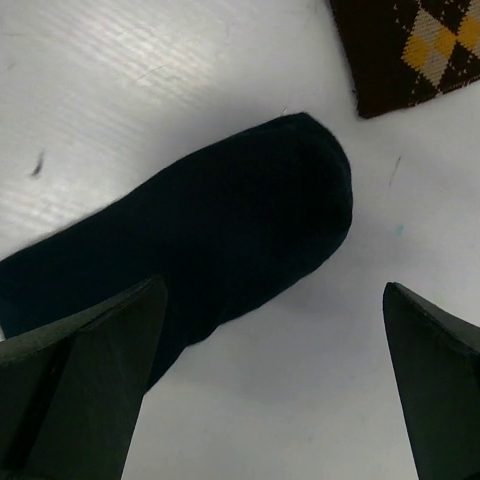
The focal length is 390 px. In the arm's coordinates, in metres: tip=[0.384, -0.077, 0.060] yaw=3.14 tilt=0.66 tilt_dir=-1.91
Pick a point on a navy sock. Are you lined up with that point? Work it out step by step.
Navy sock: at (201, 230)
Spot straight below the gripper: (256, 257)
Error right in the picture ≈ -0.025 m
Error up in the picture ≈ 0.015 m
Picture right, in the arm's axes = (cos(yaw), sin(yaw)) = (cos(3.14), sin(3.14)) = (-1.000, 0.002)
Picture up, in the arm's axes = (-sin(yaw), cos(yaw)) = (-0.002, -1.000)
Move = error right × picture right + error up × picture up = -0.025 × (-1.000, 0.002) + 0.015 × (-0.002, -1.000) = (0.025, -0.015) m
New position = tip + move = (0.384, -0.077) + (0.025, -0.015) = (0.409, -0.092) m
Length of the move = √(0.025² + (-0.015)²) = 0.029 m
Lined up (within 0.02 m)? 0.029 ≥ 0.02, so no
